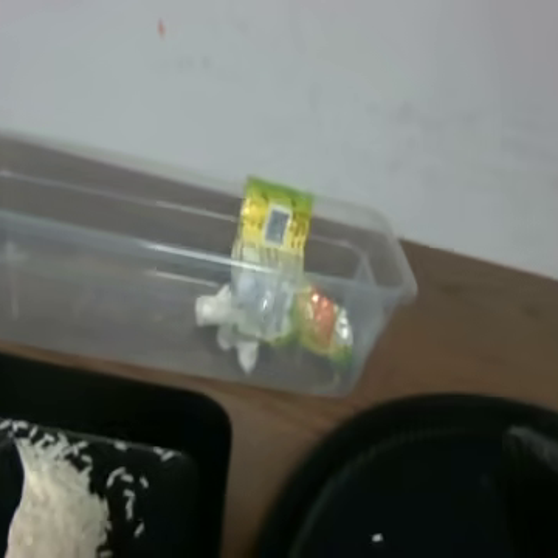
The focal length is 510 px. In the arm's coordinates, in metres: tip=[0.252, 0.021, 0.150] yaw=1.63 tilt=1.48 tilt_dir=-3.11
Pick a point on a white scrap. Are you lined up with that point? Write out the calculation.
White scrap: at (214, 310)
Going straight down, the gripper lands: below the picture
Gap right in the picture ≈ -0.003 m
Gap up in the picture ≈ 0.191 m
Picture right, in the arm's axes = (cos(yaw), sin(yaw)) = (cos(1.63), sin(1.63)) = (-0.059, 0.998)
Picture up, in the arm's axes = (-sin(yaw), cos(yaw)) = (-0.998, -0.059)
Move = gap right * picture right + gap up * picture up = -0.003 * (-0.059, 0.998) + 0.191 * (-0.998, -0.059) = (-0.190, -0.014) m
Target = tip + move = (0.252, 0.021) + (-0.190, -0.014) = (0.062, 0.007) m
Length of the move = sqrt((-0.190)^2 + (-0.014)^2) = 0.191 m
Lined up (within 0.02 m)? 0.191 >= 0.02, so no
